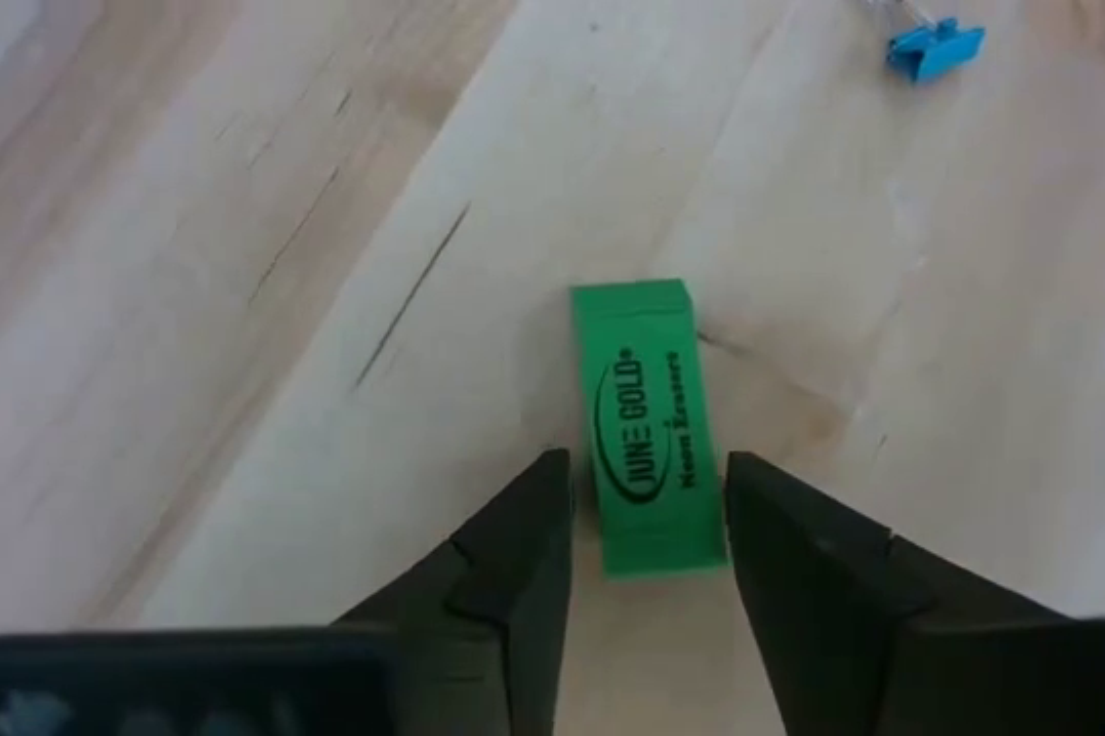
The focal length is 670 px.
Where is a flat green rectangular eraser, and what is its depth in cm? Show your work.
Position in the image: (652, 452)
Edges: (630, 284), (667, 572)
Apparent span = sqrt((667 - 630)^2 + (572 - 284)^2) = 290 px
Physical span: about 4.6 cm
Distance from the camera = focal length * physical span / apparent span = 670 * 4.6 / 290 = 10.6 cm
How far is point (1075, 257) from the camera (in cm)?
12.4
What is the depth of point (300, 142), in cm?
11.7
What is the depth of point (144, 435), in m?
0.10
